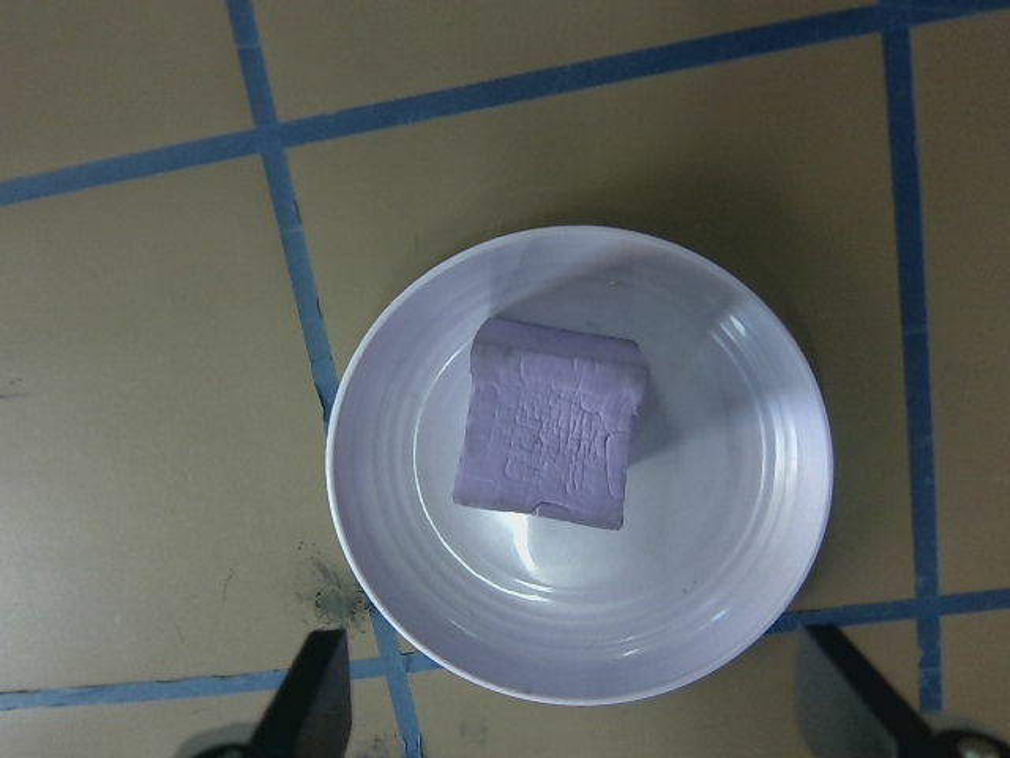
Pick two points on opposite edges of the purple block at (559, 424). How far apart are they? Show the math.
Physical size ≈ 5.6 cm
Endpoints: (469, 409), (632, 436)
Apparent size = √((632 - 469)² + (436 - 409)²) = 165 px
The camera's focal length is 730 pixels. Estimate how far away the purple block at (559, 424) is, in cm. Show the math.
Depth = focal length · physical size / apparent size = 730 · 5.6 / 165 = 24.8 cm
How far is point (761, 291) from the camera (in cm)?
29.2
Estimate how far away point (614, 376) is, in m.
0.241
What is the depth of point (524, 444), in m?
0.249
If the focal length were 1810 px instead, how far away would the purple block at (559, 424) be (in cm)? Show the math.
Depth = focal length · physical size / apparent size = 1810 · 5.6 / 165 = 61.4 cm
